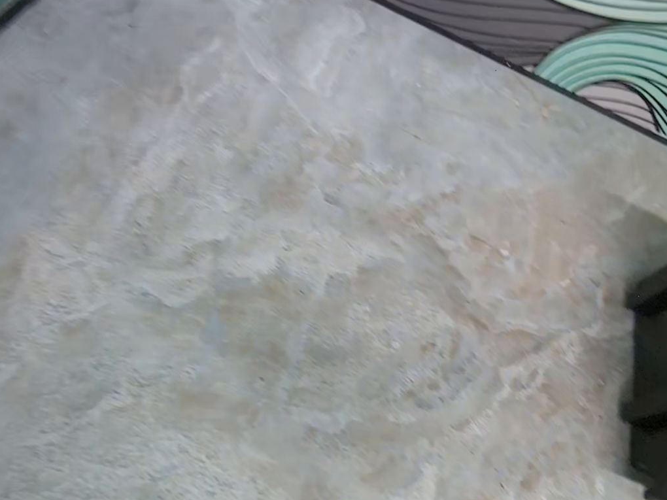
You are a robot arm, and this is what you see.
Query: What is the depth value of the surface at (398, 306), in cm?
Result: About 29.8 cm from the camera.
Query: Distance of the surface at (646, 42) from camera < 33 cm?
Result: no
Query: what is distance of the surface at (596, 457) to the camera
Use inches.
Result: Roughly 10.5 in from the viewpoint.
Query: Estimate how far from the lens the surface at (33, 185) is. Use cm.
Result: The camera is 29.5 cm from the surface at (33, 185).
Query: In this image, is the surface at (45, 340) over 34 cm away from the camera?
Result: no
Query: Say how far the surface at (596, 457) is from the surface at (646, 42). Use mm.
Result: I'd say 391 mm.
